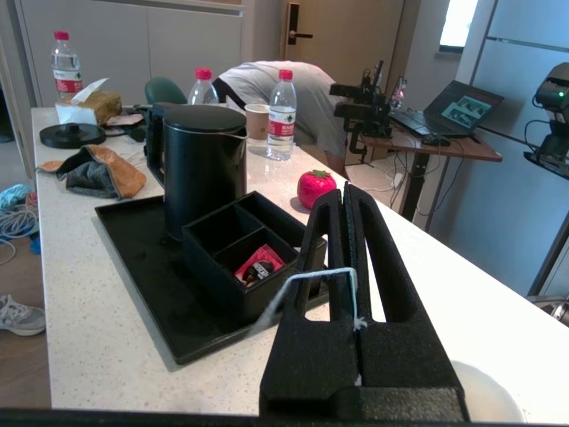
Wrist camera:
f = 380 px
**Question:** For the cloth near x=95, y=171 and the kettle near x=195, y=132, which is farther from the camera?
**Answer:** The cloth.

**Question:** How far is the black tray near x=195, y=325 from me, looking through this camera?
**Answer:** 44.1 cm.

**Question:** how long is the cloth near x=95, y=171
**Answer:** 20.4 cm.

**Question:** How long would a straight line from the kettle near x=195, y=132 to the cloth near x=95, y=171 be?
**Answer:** 32.0 cm.

